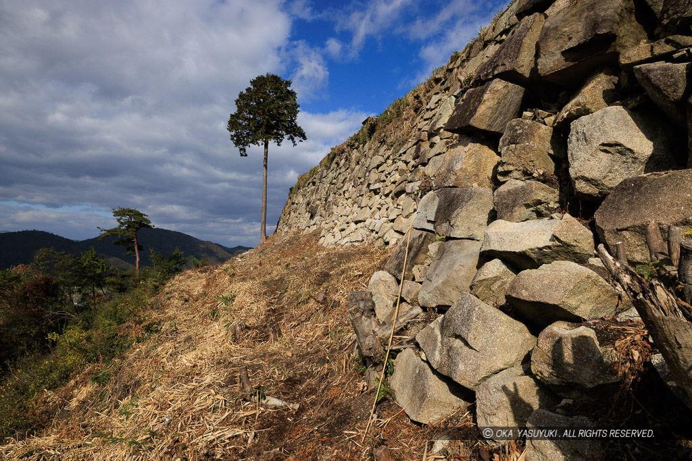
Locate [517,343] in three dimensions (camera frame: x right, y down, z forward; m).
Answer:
(1.67, 1.10, 3.00)

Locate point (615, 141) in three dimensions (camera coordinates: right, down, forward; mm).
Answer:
(2843, -942, 3256)

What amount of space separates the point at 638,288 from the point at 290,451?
4022 millimetres

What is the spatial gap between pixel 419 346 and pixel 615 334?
198 cm

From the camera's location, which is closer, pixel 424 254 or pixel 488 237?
pixel 488 237

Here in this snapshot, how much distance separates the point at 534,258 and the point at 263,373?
464 cm

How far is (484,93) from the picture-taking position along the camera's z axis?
5031mm

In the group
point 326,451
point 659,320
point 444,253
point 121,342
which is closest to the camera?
point 659,320

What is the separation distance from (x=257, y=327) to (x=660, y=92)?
735 centimetres

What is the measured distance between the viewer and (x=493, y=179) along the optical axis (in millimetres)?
4875

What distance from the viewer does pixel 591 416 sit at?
2275mm

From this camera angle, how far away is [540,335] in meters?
2.76

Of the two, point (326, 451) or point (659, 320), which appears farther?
point (326, 451)

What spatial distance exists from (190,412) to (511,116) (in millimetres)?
6955

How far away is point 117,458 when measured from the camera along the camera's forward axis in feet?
14.8

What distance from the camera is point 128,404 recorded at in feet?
18.9

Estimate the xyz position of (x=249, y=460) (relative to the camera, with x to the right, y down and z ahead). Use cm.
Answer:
(-124, 294, 393)

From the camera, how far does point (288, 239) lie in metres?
16.4

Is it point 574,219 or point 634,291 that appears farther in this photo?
point 574,219

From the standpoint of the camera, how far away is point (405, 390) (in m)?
3.75

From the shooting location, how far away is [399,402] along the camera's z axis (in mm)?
3793

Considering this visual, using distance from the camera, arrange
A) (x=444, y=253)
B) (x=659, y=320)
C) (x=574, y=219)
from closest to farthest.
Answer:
(x=659, y=320) < (x=574, y=219) < (x=444, y=253)

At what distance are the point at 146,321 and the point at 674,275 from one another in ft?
34.2
